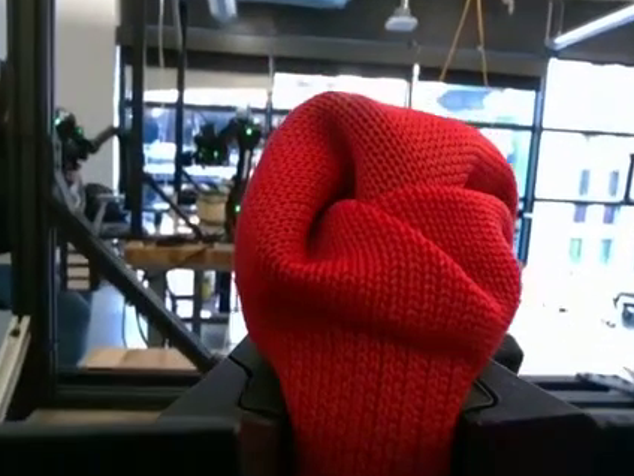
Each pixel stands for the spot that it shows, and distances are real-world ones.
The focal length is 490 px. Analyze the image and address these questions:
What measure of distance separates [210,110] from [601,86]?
3.682 m

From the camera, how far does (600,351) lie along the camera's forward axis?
3093 mm

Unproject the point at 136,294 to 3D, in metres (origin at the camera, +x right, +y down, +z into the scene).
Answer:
(-0.196, 0.061, 0.521)

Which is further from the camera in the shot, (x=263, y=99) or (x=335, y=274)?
(x=263, y=99)

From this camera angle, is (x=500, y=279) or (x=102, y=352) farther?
(x=102, y=352)

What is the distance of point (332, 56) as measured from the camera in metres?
4.410

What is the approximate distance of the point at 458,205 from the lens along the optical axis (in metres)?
0.070

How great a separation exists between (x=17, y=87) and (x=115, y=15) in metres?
3.939

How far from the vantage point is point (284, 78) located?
4.413 metres

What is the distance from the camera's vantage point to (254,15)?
4309mm

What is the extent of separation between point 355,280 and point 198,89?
15.229 feet

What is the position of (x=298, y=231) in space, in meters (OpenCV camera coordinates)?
(-0.003, -0.001, 0.072)

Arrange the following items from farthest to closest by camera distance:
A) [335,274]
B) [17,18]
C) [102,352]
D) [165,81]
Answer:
[165,81]
[102,352]
[17,18]
[335,274]

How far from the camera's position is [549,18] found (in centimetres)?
453.9

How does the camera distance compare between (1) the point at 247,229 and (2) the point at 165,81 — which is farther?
(2) the point at 165,81

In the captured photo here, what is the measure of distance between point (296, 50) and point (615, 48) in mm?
2983

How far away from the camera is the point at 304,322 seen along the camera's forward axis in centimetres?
6.8

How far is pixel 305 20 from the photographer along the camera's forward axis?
4339mm

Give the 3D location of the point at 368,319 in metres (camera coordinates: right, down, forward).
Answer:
(0.007, 0.011, 0.065)

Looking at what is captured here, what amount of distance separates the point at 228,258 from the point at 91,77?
9.549 ft

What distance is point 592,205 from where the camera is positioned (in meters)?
4.718

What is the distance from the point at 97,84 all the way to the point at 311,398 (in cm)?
420.7

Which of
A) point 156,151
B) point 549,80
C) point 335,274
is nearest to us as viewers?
point 335,274
